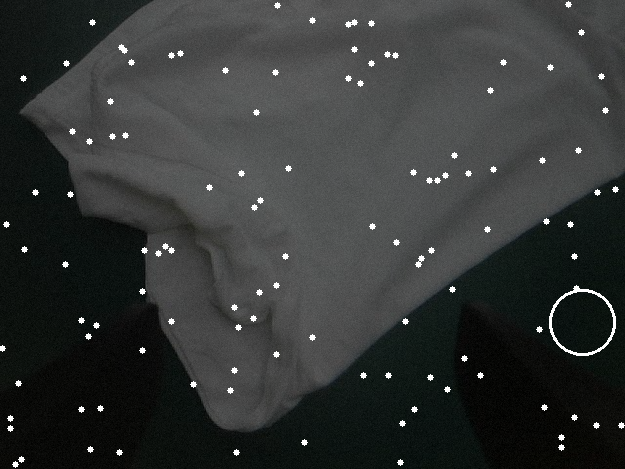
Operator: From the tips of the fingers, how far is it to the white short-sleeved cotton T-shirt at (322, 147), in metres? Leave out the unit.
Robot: 0.245
